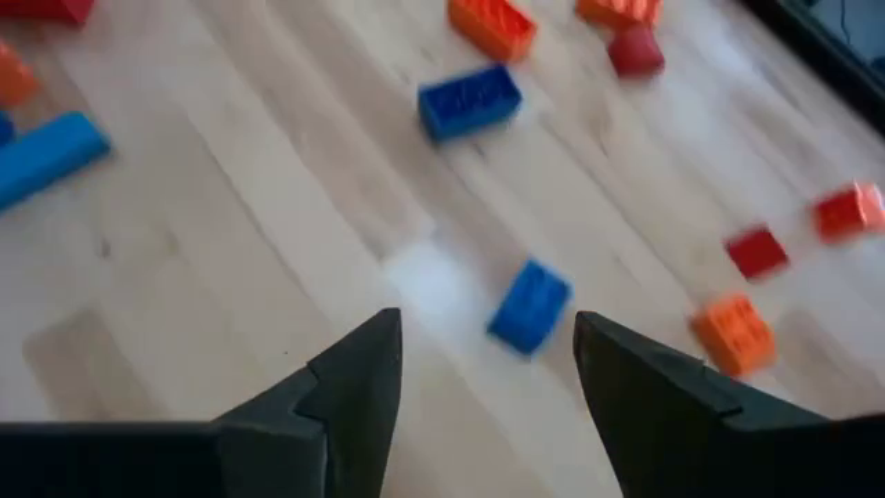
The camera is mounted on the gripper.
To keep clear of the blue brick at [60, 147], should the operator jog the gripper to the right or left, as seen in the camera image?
right

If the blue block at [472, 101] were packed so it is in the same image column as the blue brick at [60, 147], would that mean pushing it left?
yes

